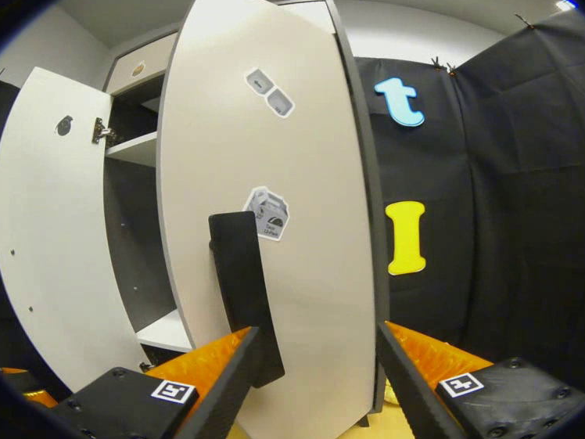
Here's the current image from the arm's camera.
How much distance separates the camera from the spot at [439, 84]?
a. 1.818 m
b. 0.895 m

b

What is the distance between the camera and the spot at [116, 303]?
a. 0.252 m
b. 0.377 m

b

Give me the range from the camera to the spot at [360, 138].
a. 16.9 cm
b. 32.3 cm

b

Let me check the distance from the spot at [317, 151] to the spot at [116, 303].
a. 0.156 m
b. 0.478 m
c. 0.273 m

b

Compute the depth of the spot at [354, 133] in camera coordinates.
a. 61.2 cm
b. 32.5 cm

b

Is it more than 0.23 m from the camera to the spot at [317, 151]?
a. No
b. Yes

b

